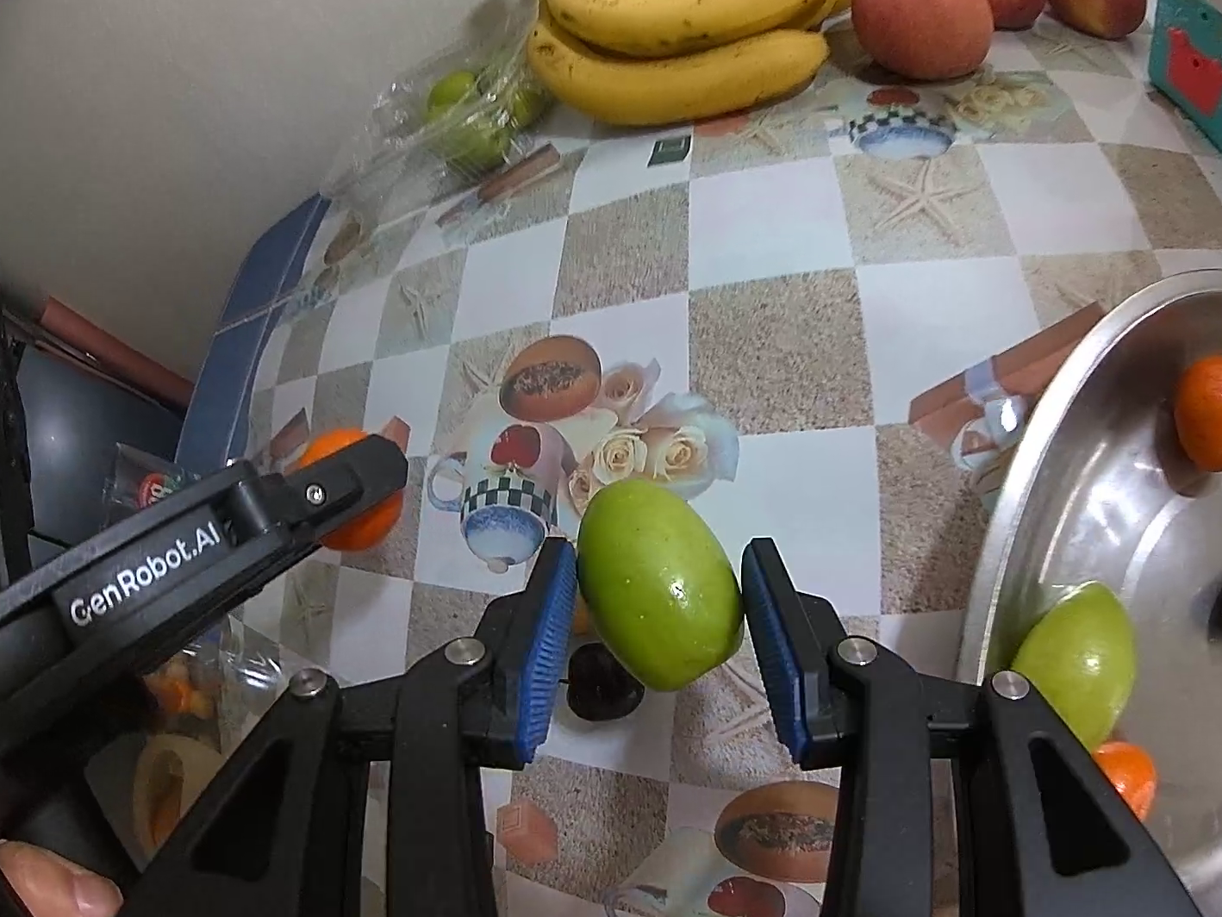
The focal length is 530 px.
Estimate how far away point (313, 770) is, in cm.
4.6
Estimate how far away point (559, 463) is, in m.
0.21
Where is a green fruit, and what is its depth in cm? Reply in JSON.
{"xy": [657, 580], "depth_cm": 10.7}
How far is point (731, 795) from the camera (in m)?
0.14
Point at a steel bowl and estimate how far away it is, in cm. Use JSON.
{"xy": [1103, 495], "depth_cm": 11.9}
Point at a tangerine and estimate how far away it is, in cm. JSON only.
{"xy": [376, 522], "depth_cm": 13.9}
